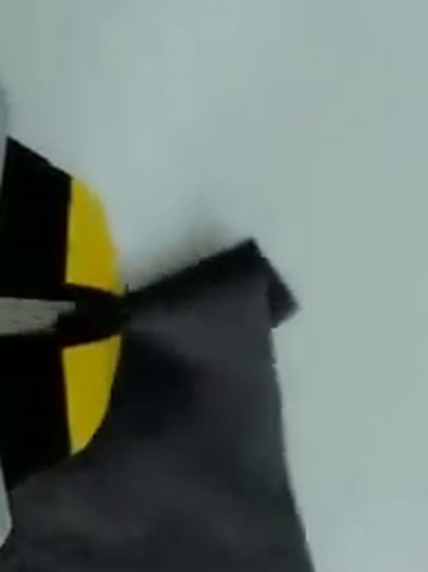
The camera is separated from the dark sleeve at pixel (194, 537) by 0.141 m.
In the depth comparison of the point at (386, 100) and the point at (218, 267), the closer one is the point at (218, 267).
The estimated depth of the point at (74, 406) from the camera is 0.092 m.
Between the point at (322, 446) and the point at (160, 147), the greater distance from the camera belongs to the point at (322, 446).
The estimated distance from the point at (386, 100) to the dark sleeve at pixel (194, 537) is 0.189 m.
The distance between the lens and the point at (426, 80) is 0.198 m.
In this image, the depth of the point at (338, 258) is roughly 0.174 m.
